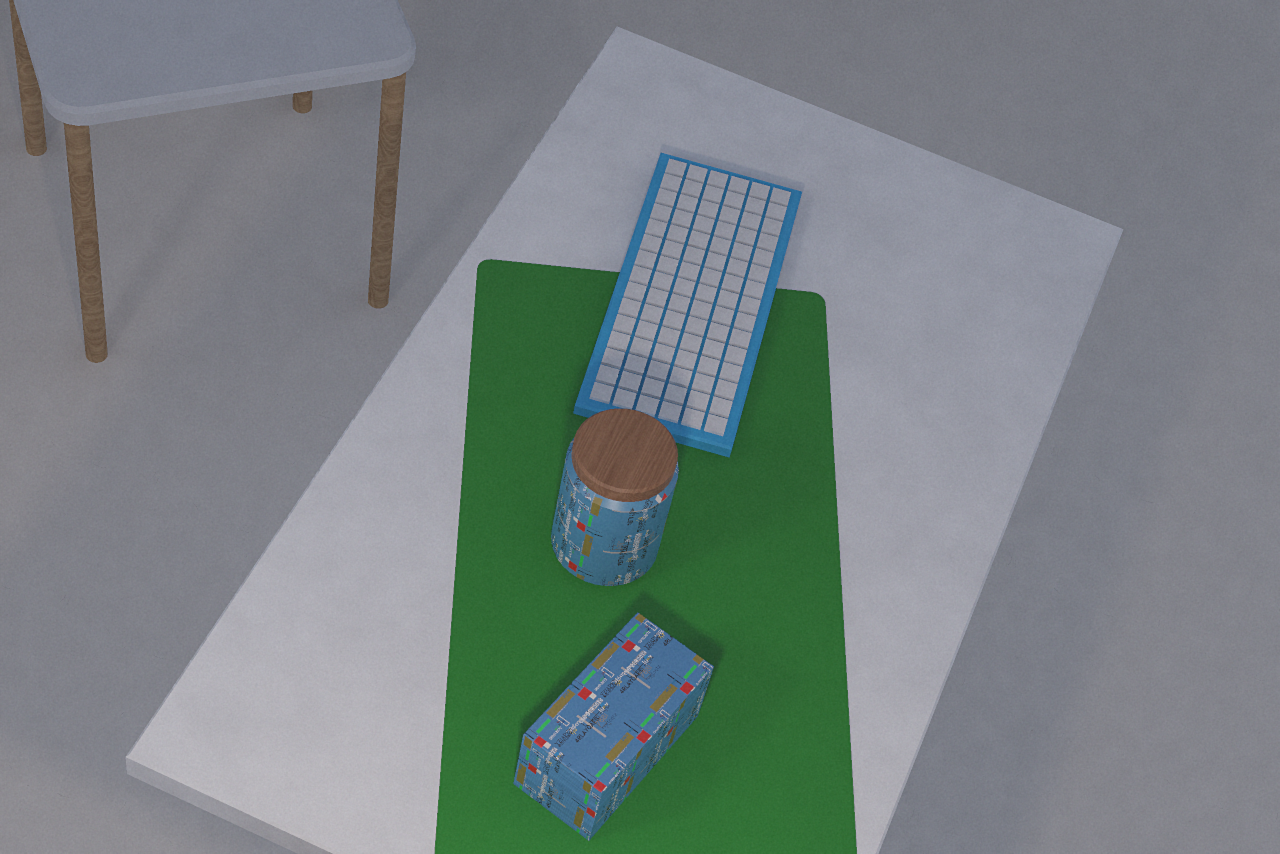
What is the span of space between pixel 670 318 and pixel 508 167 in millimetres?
1380

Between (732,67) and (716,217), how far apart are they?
1.50m

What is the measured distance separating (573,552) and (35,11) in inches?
49.85

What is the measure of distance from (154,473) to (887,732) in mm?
1379

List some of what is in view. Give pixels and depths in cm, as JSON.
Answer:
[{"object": "box", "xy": [612, 725], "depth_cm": 148.7}]

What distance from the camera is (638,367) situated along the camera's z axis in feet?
5.76

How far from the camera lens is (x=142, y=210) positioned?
2.98m

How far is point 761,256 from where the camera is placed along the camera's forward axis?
1.85 meters

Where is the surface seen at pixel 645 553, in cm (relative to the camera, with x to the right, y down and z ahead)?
(0.4, 9.5, 161.8)

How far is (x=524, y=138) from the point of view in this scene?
3.16 metres

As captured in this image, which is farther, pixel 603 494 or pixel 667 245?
pixel 667 245

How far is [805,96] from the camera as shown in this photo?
3.30m

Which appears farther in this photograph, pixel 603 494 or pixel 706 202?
pixel 706 202

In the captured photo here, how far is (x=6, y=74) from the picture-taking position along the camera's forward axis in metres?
3.09

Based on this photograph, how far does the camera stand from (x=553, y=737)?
1.47m

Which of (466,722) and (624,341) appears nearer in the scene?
(466,722)

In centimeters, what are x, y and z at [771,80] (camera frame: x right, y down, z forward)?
(20.1, -53.1, 331.4)

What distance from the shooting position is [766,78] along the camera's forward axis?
3.32 metres
